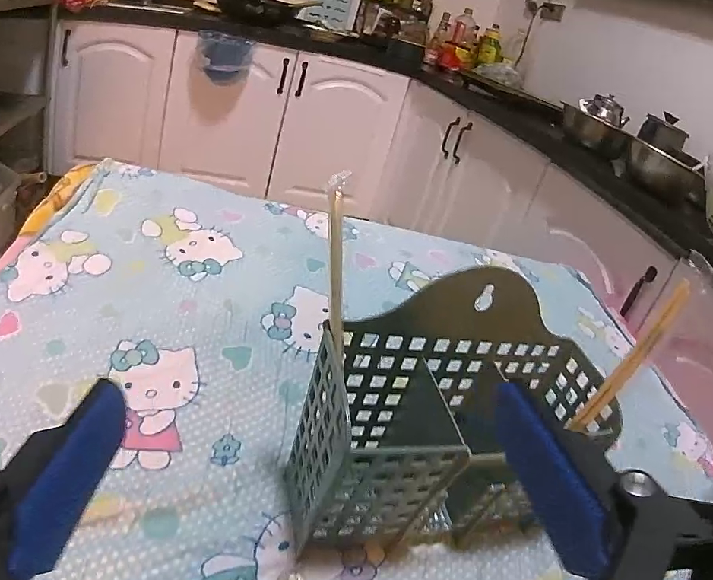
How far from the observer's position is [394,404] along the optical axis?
0.923ft

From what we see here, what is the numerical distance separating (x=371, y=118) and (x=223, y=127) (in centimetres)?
51.8

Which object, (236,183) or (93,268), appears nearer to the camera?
(93,268)

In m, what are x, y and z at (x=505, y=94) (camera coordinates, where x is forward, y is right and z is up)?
(1.152, 0.417, 0.519)

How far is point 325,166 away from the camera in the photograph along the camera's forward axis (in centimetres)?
166.2

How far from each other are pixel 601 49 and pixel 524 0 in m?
0.583

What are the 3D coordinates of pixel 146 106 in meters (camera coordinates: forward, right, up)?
(1.365, -0.694, 0.608)

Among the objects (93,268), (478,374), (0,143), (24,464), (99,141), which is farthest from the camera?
(99,141)

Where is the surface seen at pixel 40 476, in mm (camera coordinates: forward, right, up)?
(62, -52, -33)

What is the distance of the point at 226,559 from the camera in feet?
0.722

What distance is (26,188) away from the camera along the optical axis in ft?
3.536

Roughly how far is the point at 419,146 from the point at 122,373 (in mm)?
1331

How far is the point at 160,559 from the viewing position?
0.206 m

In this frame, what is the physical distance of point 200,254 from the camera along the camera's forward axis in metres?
0.463

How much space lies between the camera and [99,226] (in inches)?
17.36

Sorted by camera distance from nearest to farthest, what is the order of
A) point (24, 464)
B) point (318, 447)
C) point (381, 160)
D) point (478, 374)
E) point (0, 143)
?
point (24, 464) → point (318, 447) → point (478, 374) → point (0, 143) → point (381, 160)

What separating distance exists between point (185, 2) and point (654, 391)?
193.2 centimetres

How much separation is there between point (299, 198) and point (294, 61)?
0.516 m

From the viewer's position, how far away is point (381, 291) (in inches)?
19.89

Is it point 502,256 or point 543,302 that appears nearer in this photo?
point 543,302

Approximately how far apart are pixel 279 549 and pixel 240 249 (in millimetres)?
331

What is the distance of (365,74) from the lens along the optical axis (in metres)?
1.495

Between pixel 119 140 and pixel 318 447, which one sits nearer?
pixel 318 447
